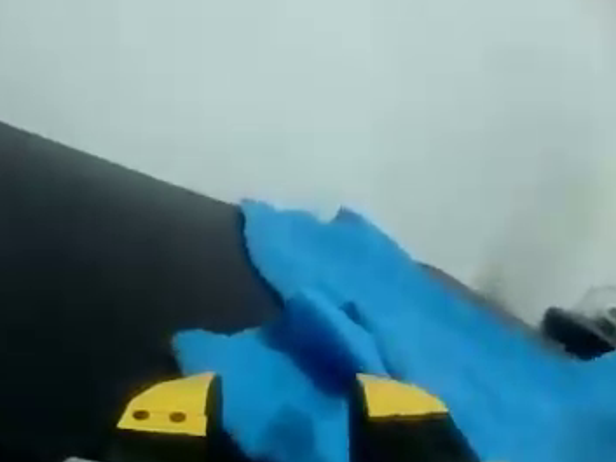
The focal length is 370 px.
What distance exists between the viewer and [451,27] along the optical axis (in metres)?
0.59

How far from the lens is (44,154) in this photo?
34.6 cm

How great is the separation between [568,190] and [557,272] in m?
0.25

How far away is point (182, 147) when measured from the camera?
1.697ft

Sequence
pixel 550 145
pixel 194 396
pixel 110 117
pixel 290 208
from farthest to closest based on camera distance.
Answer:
1. pixel 550 145
2. pixel 290 208
3. pixel 110 117
4. pixel 194 396

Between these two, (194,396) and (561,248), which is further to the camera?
(561,248)

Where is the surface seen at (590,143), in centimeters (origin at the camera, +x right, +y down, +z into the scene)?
(81.5, -23.7, 80.9)

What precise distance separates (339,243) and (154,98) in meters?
0.33

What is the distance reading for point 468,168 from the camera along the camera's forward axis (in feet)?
2.29

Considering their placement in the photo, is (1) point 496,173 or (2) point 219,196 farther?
(1) point 496,173

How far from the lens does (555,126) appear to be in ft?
2.45

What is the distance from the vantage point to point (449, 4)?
22.38 inches

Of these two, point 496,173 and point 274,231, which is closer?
point 274,231

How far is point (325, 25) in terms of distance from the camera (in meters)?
0.52

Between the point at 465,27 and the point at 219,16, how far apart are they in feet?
1.53

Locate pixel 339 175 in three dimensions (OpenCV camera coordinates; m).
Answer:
(0.053, -0.093, 0.614)

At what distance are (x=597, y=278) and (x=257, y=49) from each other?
132.2 cm

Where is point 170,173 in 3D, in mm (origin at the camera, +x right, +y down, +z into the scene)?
(-206, -85, 522)

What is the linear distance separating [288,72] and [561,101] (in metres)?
0.71

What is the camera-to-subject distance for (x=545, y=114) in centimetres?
72.5

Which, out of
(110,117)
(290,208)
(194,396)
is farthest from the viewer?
(290,208)

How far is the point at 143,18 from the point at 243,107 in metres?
0.21

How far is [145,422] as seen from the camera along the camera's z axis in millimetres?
76
